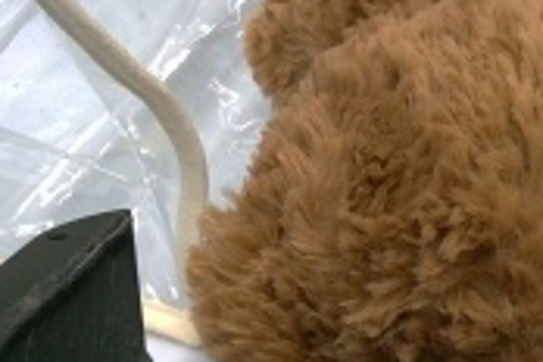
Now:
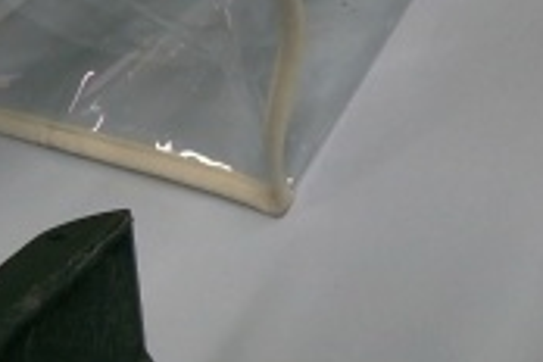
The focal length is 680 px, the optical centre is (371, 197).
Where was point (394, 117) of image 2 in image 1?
hidden
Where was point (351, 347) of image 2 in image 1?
out of view
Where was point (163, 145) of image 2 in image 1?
hidden
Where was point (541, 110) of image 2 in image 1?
hidden
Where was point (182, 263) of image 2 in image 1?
out of view
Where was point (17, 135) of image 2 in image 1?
out of view
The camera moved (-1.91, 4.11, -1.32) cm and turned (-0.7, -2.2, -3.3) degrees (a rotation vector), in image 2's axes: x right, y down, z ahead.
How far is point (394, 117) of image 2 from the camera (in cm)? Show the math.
Match in image 1: hidden, so can't triangulate
Estimated depth: about 28.9 cm
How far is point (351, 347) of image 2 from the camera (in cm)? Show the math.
Match in image 1: out of view, so can't triangulate
Estimated depth: about 22.6 cm
